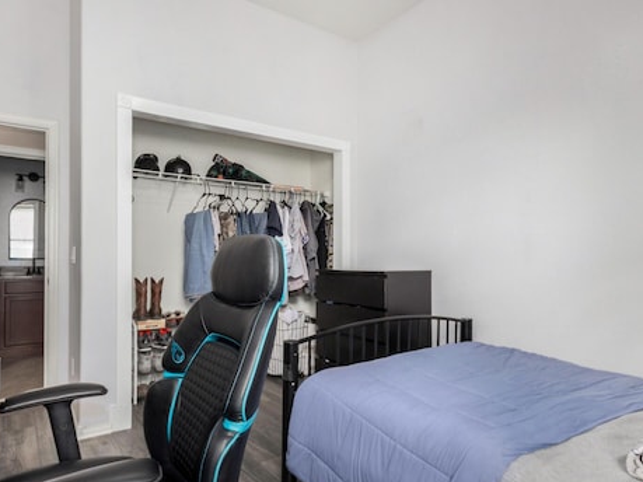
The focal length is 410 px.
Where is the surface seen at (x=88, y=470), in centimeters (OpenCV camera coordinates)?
(-43, 42, 74)

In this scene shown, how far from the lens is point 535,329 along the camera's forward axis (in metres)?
2.42

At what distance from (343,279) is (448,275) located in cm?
71

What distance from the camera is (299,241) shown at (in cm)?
377

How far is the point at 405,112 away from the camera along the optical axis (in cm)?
322

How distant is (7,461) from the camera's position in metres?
2.12

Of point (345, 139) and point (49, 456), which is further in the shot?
point (345, 139)

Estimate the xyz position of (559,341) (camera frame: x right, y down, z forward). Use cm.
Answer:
(128, 54, 232)

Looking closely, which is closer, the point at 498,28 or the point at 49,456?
the point at 49,456

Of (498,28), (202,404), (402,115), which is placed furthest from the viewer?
(402,115)

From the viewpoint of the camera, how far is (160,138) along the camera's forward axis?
3554 mm

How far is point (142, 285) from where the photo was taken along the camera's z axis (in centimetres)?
328

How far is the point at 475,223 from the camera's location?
2.72m

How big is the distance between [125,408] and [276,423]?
934 millimetres

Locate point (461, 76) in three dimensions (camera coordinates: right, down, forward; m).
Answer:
(0.94, -1.12, 2.82)

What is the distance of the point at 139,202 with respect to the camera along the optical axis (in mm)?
3411

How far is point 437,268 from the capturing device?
2.94 m

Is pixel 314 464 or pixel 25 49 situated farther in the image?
pixel 25 49

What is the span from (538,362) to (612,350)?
1.14 feet

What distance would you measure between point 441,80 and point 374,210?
3.61ft

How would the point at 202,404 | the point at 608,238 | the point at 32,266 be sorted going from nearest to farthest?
the point at 202,404 < the point at 608,238 < the point at 32,266

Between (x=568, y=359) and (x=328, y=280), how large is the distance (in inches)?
60.0

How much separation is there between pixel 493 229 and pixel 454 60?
3.94 feet
